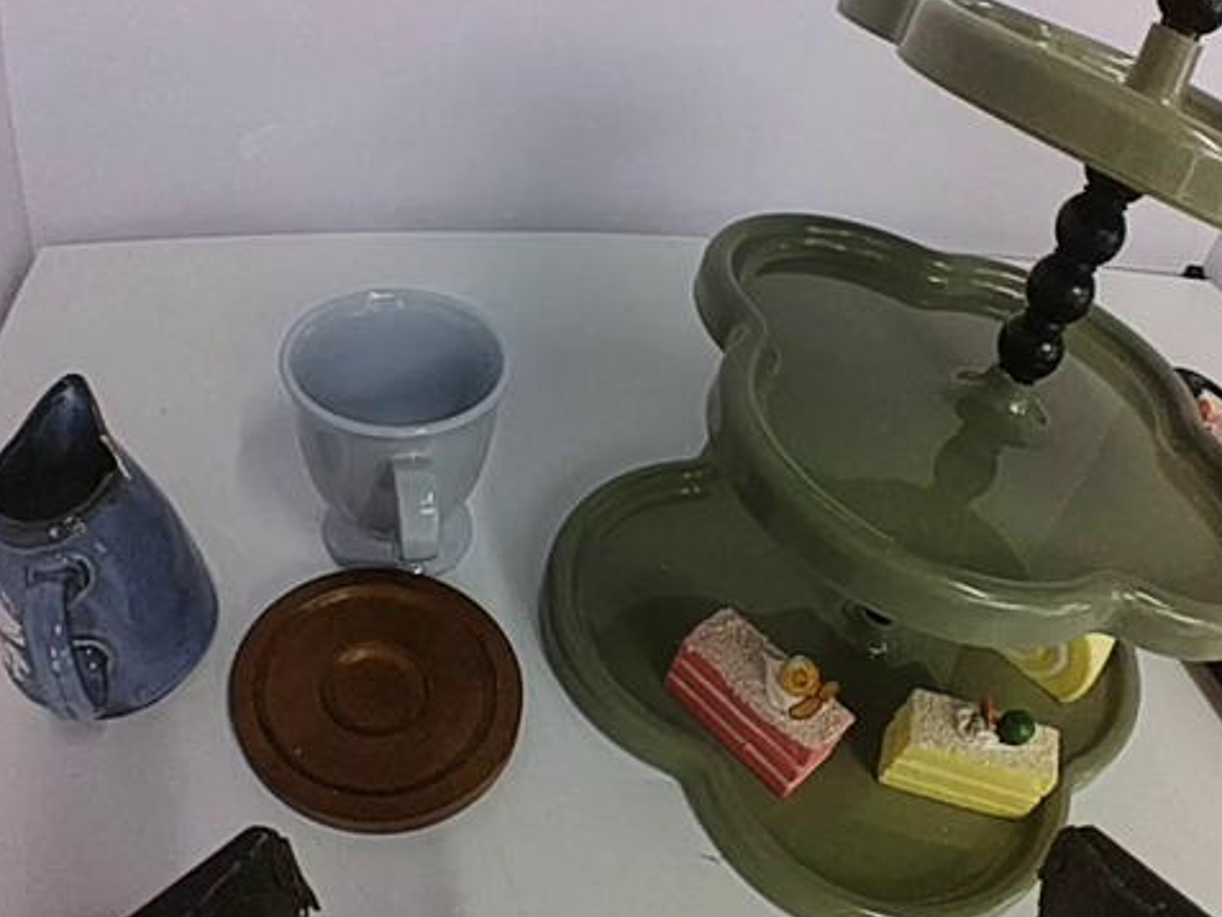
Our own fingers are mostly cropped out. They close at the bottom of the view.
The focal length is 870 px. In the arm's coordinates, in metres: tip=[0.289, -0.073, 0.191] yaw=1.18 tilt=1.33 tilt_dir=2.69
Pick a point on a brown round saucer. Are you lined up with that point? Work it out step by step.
Brown round saucer: pixel (375, 685)
Spot straight below the gripper: below the picture
Error right in the picture ≈ -0.073 m
Error up in the picture ≈ 0.136 m
Picture right, in the arm's axes = (cos(yaw), sin(yaw)) = (cos(1.18), sin(1.18)) = (0.381, 0.925)
Picture up, in the arm's axes = (-sin(yaw), cos(yaw)) = (-0.925, 0.381)
Move = error right × picture right + error up × picture up = -0.073 × (0.381, 0.925) + 0.136 × (-0.925, 0.381) = (-0.154, -0.016) m
Goal = tip + move = (0.289, -0.073) + (-0.154, -0.016) = (0.135, -0.089) m
Distance to move = √((-0.154)² + (-0.016)²) = 0.155 m
Lined up (within 0.02 m)? 0.155 ≥ 0.02, so no
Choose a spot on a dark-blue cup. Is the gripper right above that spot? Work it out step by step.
Dark-blue cup: pixel (96, 572)
Spot straight below the gripper: below the picture
Error right in the picture ≈ -0.165 m
Error up in the picture ≈ 0.118 m
Picture right, in the arm's axes = (cos(yaw), sin(yaw)) = (cos(1.18), sin(1.18)) = (0.381, 0.925)
Picture up, in the arm's axes = (-sin(yaw), cos(yaw)) = (-0.925, 0.381)
Move = error right × picture right + error up × picture up = -0.165 × (0.381, 0.925) + 0.118 × (-0.925, 0.381) = (-0.172, -0.108) m
Goal = tip + move = (0.289, -0.073) + (-0.172, -0.108) = (0.117, -0.181) m
Distance to move = √((-0.172)² + (-0.108)²) = 0.203 m
Lined up (within 0.02 m)? 0.203 ≥ 0.02, so no
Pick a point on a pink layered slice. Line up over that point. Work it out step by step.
Pink layered slice: pixel (721, 662)
Spot straight below the gripper: below the picture
Error right in the picture ≈ 0.050 m
Error up in the picture ≈ 0.148 m
Picture right, in the arm's axes = (cos(yaw), sin(yaw)) = (cos(1.18), sin(1.18)) = (0.381, 0.925)
Picture up, in the arm's axes = (-sin(yaw), cos(yaw)) = (-0.925, 0.381)
Move = error right × picture right + error up × picture up = 0.050 × (0.381, 0.925) + 0.148 × (-0.925, 0.381) = (-0.118, 0.103) m
Goal = tip + move = (0.289, -0.073) + (-0.118, 0.103) = (0.171, 0.030) m
Distance to move = √((-0.118)² + 0.103²) = 0.157 m
Lined up already (within 0.02 m)? 0.157 ≥ 0.02, so no
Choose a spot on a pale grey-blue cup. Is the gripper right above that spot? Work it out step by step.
Pale grey-blue cup: pixel (390, 372)
Spot straight below the gripper: below the picture
Error right in the picture ≈ -0.092 m
Error up in the picture ≈ 0.241 m
Picture right, in the arm's axes = (cos(yaw), sin(yaw)) = (cos(1.18), sin(1.18)) = (0.381, 0.925)
Picture up, in the arm's axes = (-sin(yaw), cos(yaw)) = (-0.925, 0.381)
Move = error right × picture right + error up × picture up = -0.092 × (0.381, 0.925) + 0.241 × (-0.925, 0.381) = (-0.258, 0.007) m
Goal = tip + move = (0.289, -0.073) + (-0.258, 0.007) = (0.031, -0.066) m
Distance to move = √((-0.258)² + 0.007²) = 0.258 m
Lined up (within 0.02 m)? 0.258 ≥ 0.02, so no
